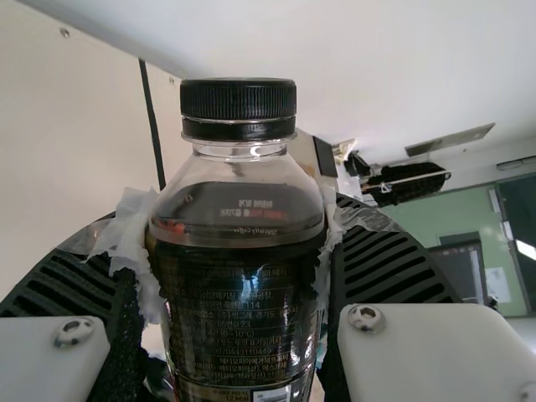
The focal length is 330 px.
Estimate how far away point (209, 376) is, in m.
0.099
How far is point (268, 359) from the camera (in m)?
0.097
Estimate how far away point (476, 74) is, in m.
1.032
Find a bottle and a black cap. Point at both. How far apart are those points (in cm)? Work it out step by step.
Bottle: pixel (235, 238), depth ≈ 9.0 cm
Black cap: pixel (254, 109), depth ≈ 9.3 cm
Difference across the image ≈ 3.7 cm
Depth difference = 9.3 − 9.0 = 0.3 cm
Distance = √(difference across the image² + depth difference²) = √(3.7² + 0.3²) = 3.7 cm
